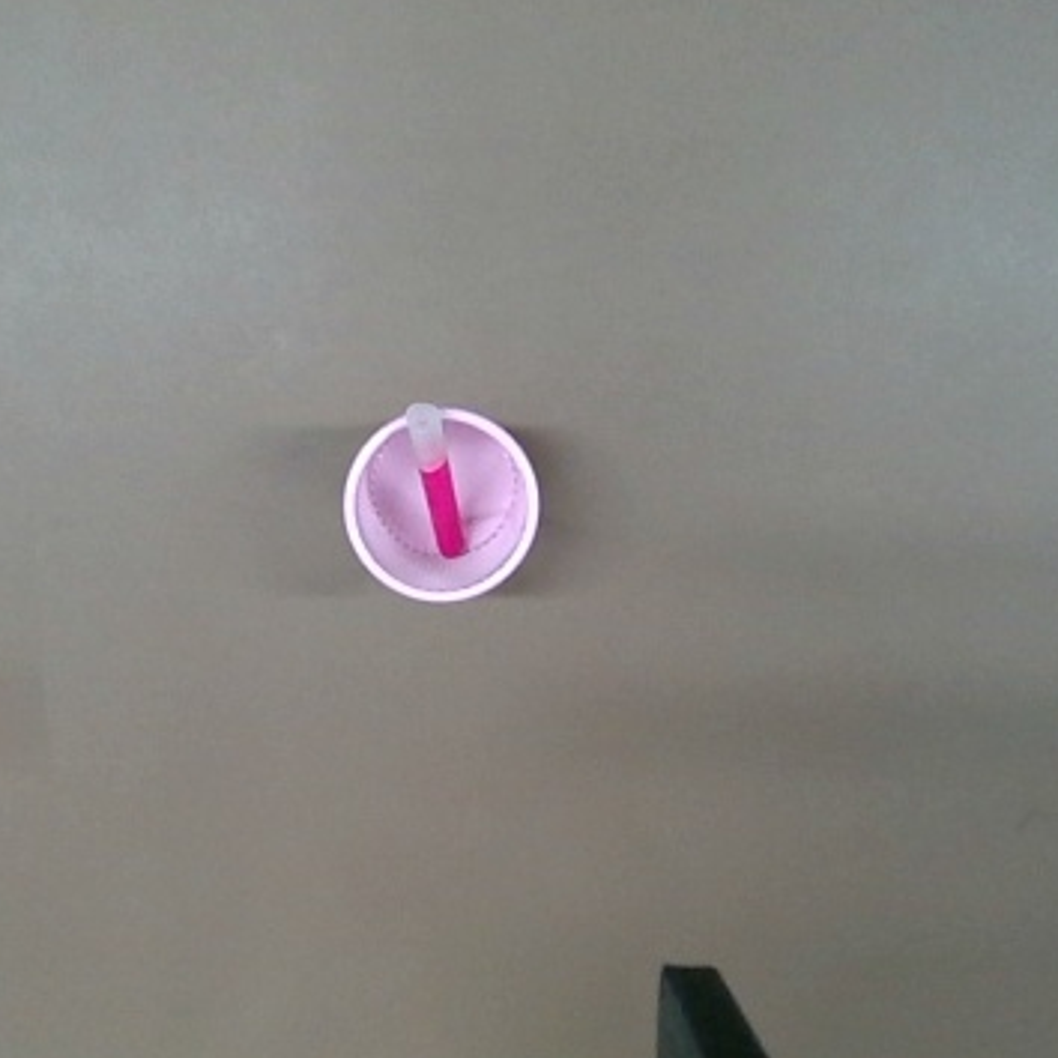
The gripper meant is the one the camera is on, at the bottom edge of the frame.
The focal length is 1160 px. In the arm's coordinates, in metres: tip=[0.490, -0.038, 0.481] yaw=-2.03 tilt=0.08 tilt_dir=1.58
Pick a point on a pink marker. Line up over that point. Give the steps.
Pink marker: at (425, 422)
Where the gripper would land: (438, 604)
Offset right in the picture ≈ -0.002 m
Offset up in the picture ≈ 0.096 m
Picture right, in the arm's axes = (cos(yaw), sin(yaw)) = (cos(-2.03), sin(-2.03)) = (-0.443, -0.896)
Picture up, in the arm's axes = (-sin(yaw), cos(yaw)) = (0.896, -0.443)
Move = offset right × picture right + offset up × picture up = -0.002 × (-0.443, -0.896) + 0.096 × (0.896, -0.443) = (0.087, -0.041) m
New position = tip + move = (0.490, -0.038) + (0.087, -0.041) = (0.577, -0.079) m
Distance to move = √(0.087² + (-0.041)²) = 0.096 m
Already lined up (within 0.02 m)? 0.096 ≥ 0.02, so no
